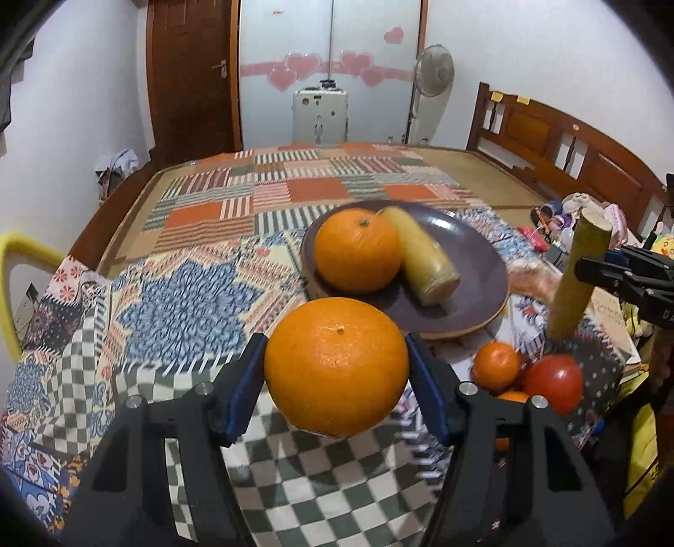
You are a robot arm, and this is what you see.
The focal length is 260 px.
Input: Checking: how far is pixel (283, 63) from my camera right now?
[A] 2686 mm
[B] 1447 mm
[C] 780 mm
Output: B
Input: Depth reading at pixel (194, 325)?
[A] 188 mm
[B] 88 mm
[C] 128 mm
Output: A
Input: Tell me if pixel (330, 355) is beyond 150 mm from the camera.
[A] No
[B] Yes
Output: A
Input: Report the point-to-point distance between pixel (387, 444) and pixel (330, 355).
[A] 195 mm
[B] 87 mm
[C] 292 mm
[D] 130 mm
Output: B
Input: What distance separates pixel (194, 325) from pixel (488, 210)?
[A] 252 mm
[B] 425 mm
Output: B
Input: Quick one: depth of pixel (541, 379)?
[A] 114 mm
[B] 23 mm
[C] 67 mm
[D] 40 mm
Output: A
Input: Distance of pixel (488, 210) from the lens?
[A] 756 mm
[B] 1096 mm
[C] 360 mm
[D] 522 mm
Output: C
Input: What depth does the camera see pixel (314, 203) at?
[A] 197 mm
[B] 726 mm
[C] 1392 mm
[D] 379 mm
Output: B
